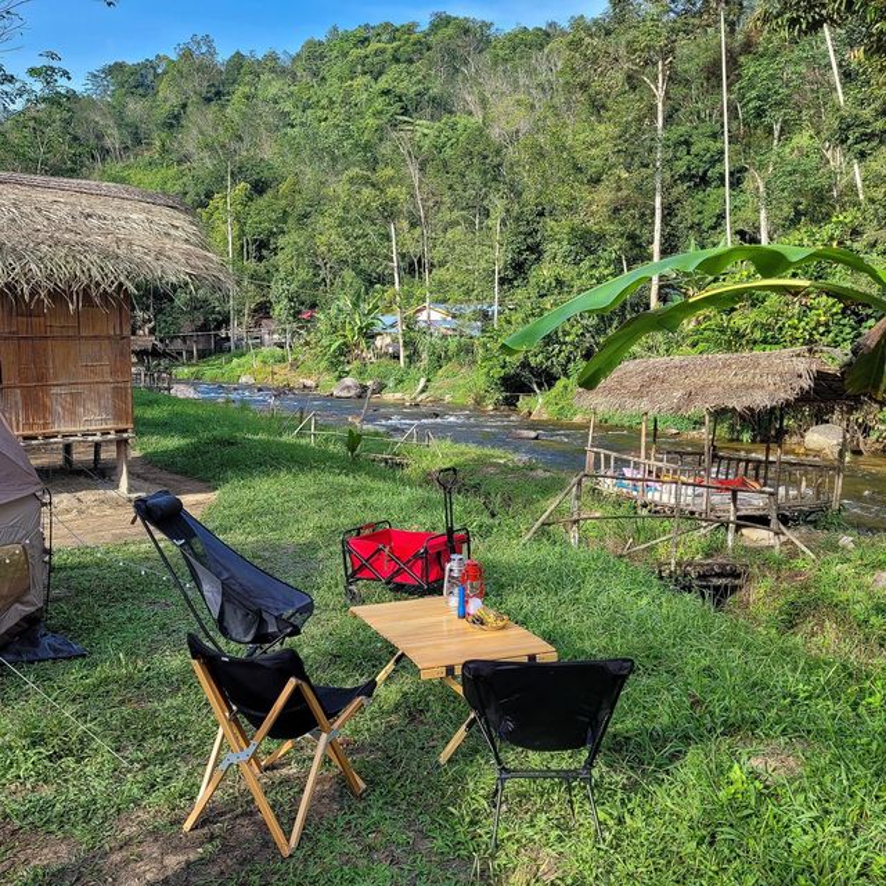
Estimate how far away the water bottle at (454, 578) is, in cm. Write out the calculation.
Endpoints: (461, 554), (451, 608)
True size ≈ 30.2 cm
Apparent size = √((461 - 451)² + (608 - 554)²) = 55 px
Focal length ≈ 830 px
Distance from the camera = focal length × true size / apparent size = 830 × 30.2 / 55 = 455.7 cm
